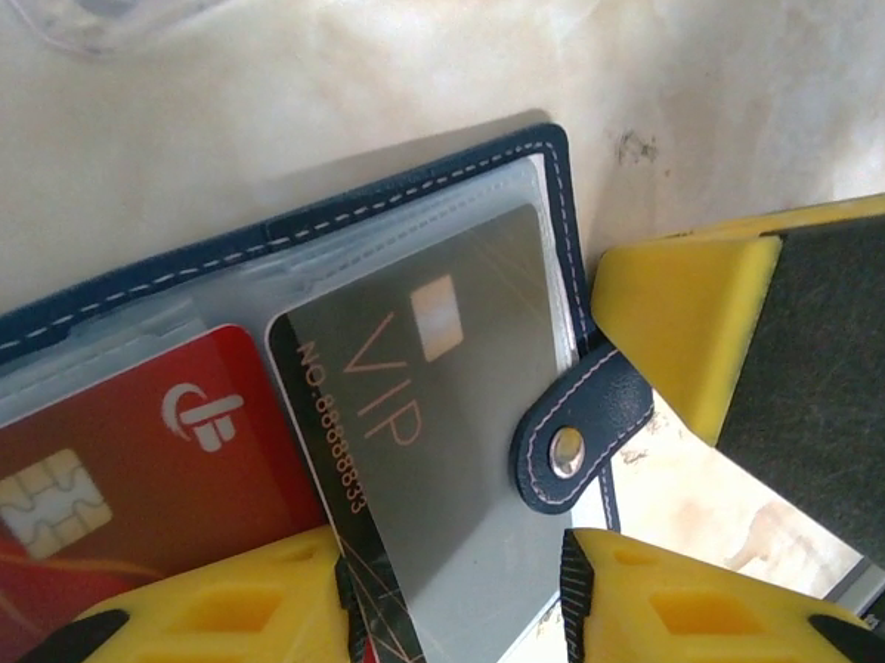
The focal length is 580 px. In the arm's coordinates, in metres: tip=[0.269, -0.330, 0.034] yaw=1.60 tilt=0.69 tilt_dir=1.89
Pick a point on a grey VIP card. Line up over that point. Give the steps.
Grey VIP card: pixel (443, 470)
Going straight down, the gripper lands at: (433, 526)
Offset right in the image: about 0.003 m
Offset up in the image: about 0.009 m
Image right, in the arm's axes = (cos(yaw), sin(yaw)) = (cos(1.60), sin(1.60)) = (-0.029, 1.000)
Image up, in the arm's axes = (-sin(yaw), cos(yaw)) = (-1.000, -0.029)
Move = offset right * image right + offset up * image up = 0.003 * (-0.029, 1.000) + 0.009 * (-1.000, -0.029) = (-0.009, 0.003) m
Goal = tip + move = (0.269, -0.330) + (-0.009, 0.003) = (0.260, -0.327) m
Length of the move = sqrt((-0.009)^2 + 0.003^2) = 0.009 m
Lined up to begin with (within 0.02 m)? 0.009 < 0.02, so yes
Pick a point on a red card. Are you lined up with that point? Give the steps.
Red card: pixel (148, 455)
Going straight down, the gripper lands at: (433, 526)
Offset right in the image: about -0.040 m
Offset up in the image: about 0.023 m
Image right, in the arm's axes = (cos(yaw), sin(yaw)) = (cos(1.60), sin(1.60)) = (-0.029, 1.000)
Image up, in the arm's axes = (-sin(yaw), cos(yaw)) = (-1.000, -0.029)
Move = offset right * image right + offset up * image up = -0.040 * (-0.029, 1.000) + 0.023 * (-1.000, -0.029) = (-0.022, -0.041) m
Goal = tip + move = (0.269, -0.330) + (-0.022, -0.041) = (0.247, -0.371) m
Length of the move = sqrt((-0.022)^2 + (-0.041)^2) = 0.047 m
Lined up (within 0.02 m)? 0.047 >= 0.02, so no
